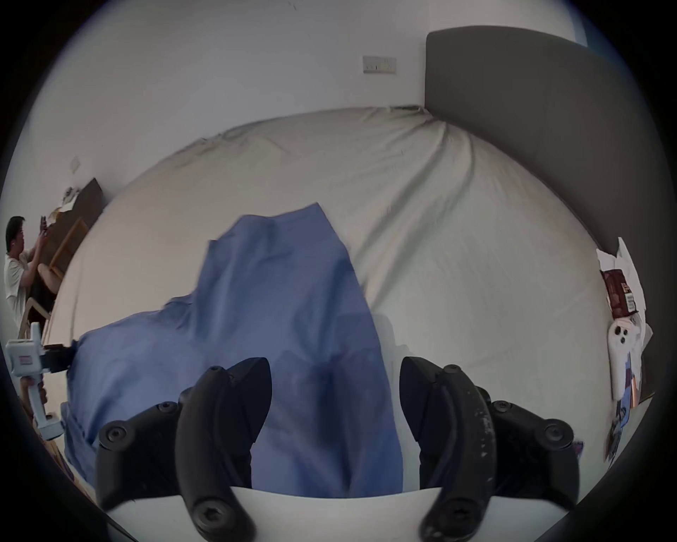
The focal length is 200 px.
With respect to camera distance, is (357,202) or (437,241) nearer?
(437,241)

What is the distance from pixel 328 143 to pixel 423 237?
38.7 centimetres

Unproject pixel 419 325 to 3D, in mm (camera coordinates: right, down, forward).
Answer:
(73, 48, 167)

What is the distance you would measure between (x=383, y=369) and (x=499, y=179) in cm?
47.1

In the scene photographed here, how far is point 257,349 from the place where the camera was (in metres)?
0.185

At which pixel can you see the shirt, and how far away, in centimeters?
(279, 311), 20.7 centimeters

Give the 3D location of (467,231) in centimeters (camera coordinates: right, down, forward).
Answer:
(17.3, -5.5, 23.2)

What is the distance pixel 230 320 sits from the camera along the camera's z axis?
205 millimetres

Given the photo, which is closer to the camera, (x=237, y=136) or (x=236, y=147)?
(x=236, y=147)

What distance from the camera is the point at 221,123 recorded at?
74.2cm

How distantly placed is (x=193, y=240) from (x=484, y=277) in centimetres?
40.6

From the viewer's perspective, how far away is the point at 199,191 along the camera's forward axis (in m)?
0.369

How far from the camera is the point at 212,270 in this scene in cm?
20.9

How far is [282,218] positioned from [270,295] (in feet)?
0.375

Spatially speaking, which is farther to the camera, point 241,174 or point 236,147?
point 236,147

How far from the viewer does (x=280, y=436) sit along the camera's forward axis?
12.5cm

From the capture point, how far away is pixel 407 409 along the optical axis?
0.094m

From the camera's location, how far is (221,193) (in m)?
0.341
